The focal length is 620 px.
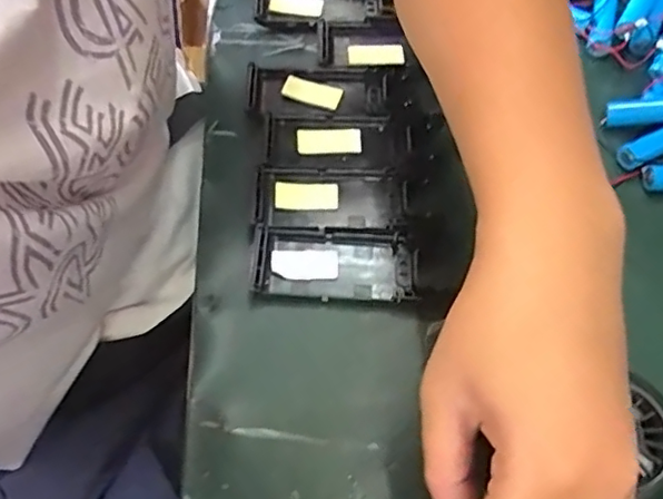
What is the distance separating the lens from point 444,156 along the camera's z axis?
35.1cm

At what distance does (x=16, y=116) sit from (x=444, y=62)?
0.175m

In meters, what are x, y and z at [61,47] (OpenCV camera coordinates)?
(-0.106, -0.079, 0.245)

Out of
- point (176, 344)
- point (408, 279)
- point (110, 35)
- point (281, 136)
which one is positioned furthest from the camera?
point (176, 344)

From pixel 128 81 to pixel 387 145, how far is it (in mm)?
156

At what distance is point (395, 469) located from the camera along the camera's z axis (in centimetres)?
28.0

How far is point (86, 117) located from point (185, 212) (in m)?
0.166

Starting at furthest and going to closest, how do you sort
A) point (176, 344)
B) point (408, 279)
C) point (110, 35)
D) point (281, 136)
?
point (176, 344) → point (281, 136) → point (408, 279) → point (110, 35)

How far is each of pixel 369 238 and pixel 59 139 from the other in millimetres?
158

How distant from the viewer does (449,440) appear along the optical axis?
0.215 metres

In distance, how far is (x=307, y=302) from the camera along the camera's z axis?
0.317 m

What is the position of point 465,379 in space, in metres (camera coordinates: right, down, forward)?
(0.044, 0.043, 0.206)

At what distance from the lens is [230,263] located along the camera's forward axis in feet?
1.063

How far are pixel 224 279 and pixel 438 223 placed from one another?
0.384 feet

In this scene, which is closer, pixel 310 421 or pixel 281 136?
pixel 310 421

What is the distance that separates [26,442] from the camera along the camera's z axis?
1.124ft

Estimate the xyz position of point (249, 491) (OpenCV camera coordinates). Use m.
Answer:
(-0.036, 0.107, 0.277)

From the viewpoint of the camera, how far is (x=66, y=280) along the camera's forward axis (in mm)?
289

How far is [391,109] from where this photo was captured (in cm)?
37.2

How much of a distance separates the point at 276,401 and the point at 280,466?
0.029 m

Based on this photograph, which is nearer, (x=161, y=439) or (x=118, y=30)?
(x=118, y=30)

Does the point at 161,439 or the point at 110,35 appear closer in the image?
the point at 110,35

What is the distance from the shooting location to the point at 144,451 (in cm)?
38.2
